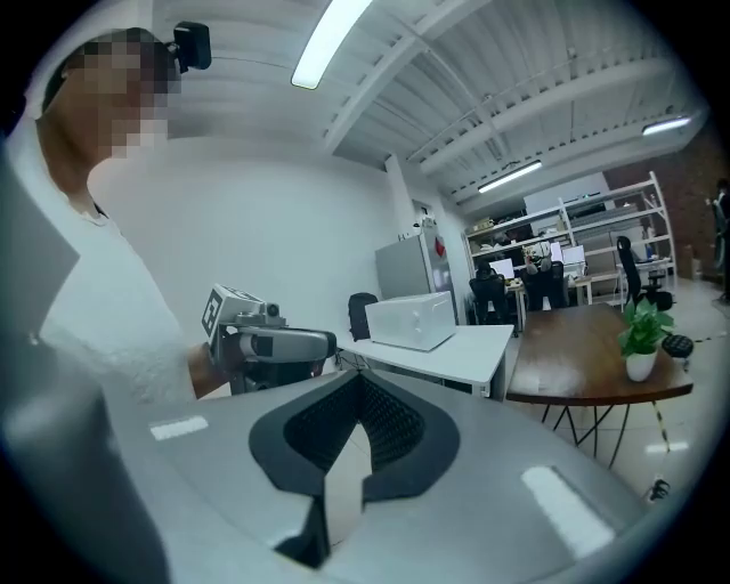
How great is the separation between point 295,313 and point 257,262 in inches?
19.36

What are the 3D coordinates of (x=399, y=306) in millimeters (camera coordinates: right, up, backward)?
(201, -88, -887)

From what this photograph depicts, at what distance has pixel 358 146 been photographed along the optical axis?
6.113ft

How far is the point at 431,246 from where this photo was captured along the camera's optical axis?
139.4 centimetres

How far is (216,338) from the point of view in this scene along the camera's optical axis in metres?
0.152

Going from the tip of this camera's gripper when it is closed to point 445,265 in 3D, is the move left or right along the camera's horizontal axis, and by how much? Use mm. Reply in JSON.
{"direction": "right", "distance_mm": 817}

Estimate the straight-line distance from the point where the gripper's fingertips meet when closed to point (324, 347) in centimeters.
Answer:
4.7

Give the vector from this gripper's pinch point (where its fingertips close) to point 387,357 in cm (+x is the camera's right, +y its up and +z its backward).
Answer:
(13.8, -29.1, -72.7)

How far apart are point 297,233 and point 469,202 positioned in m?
3.971

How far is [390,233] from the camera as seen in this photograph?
6.705 feet

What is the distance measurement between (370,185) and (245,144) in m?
1.466

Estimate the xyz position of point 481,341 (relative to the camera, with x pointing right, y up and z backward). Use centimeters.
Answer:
(58.9, -25.5, -72.8)

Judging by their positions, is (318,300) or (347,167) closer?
(318,300)

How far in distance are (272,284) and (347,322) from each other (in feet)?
2.364

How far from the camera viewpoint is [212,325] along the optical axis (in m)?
0.155

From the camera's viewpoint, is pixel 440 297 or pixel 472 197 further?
pixel 472 197

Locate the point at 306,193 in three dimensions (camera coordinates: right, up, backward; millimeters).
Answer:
(-524, 920, -1497)

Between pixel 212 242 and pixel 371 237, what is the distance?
148.1cm

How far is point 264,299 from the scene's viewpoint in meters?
1.191

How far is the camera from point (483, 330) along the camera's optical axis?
2.866ft

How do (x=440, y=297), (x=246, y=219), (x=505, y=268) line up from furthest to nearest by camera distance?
(x=505, y=268) → (x=246, y=219) → (x=440, y=297)

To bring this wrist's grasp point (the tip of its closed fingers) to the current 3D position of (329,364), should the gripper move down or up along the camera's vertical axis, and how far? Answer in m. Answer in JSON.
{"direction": "down", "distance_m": 0.595}

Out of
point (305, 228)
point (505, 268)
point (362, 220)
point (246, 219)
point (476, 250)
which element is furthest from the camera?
point (476, 250)

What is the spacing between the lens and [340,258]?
160.5cm

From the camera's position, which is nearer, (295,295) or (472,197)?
(295,295)

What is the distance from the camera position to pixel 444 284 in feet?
4.916

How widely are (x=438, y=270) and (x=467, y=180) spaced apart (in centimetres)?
293.5
